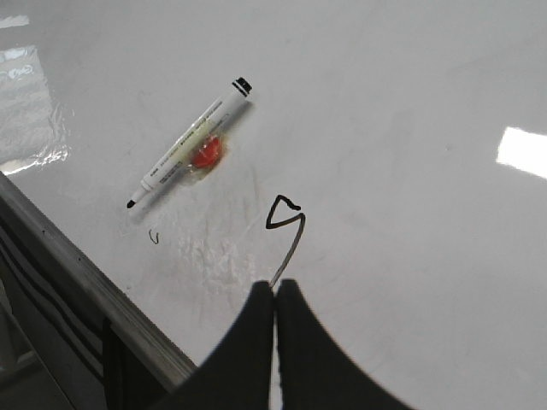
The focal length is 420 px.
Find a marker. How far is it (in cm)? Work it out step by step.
Location: (179, 155)
Edge pixels: (179, 137), (195, 152)
Apparent size = √((195 - 179)² + (152 - 137)²) = 22 px
Actual size ≈ 1.8 cm
Distance = focal length × actual size / apparent size = 420 × 1.8 / 22 = 34.4 cm
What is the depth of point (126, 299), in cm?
33.1
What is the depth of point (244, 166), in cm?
33.1
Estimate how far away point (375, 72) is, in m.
0.31
